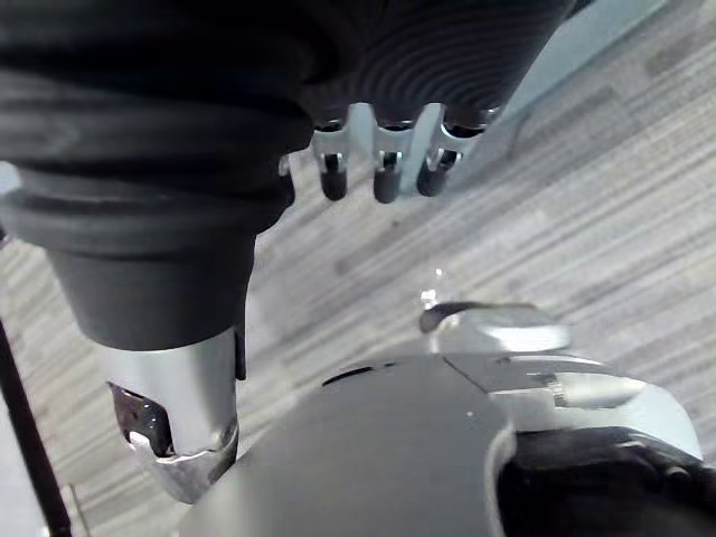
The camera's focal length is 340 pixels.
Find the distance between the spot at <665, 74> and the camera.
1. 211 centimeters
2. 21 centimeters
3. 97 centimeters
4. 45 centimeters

4. 45 centimeters

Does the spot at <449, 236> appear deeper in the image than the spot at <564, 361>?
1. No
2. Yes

2. Yes

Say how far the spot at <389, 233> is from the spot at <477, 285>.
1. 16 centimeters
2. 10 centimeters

1. 16 centimeters

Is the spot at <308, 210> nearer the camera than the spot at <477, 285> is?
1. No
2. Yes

1. No

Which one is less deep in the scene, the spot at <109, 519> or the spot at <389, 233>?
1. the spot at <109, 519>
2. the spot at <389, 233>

2. the spot at <389, 233>

